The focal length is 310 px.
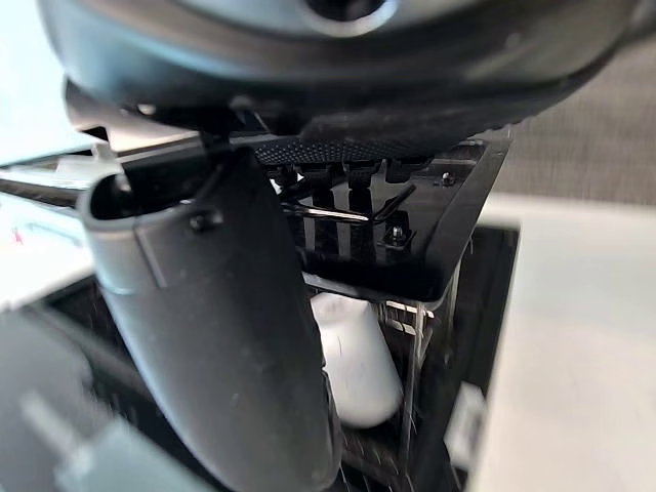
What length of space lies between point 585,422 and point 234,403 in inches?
9.50

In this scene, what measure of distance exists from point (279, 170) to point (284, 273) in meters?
0.068

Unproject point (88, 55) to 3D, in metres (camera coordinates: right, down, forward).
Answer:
(-0.036, -0.029, 0.044)

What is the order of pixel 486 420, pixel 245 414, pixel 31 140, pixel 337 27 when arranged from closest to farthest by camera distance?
pixel 337 27 → pixel 245 414 → pixel 486 420 → pixel 31 140

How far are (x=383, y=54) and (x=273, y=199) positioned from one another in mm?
33

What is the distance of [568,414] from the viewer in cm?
20.3

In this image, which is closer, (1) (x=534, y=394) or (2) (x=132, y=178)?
(2) (x=132, y=178)

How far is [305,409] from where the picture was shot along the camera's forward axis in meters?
0.070

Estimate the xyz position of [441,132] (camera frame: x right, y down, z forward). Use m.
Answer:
(0.022, -0.024, 0.063)

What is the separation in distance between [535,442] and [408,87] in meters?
0.231

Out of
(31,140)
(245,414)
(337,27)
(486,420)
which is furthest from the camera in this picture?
(31,140)

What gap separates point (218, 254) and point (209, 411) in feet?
0.107

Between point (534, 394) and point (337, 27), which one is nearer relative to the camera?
point (337, 27)

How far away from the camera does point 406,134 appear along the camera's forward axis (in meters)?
0.064

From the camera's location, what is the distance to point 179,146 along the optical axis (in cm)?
5.1

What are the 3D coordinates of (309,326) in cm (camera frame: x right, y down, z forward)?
(-0.6, 1.7, 7.1)

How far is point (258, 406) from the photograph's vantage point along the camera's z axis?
63 millimetres

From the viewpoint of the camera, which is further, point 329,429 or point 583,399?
point 583,399

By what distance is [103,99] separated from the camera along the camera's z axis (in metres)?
0.050

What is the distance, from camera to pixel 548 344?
0.250m

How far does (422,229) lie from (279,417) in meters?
0.080

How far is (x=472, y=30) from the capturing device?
0.129 feet

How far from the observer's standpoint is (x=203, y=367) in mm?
57
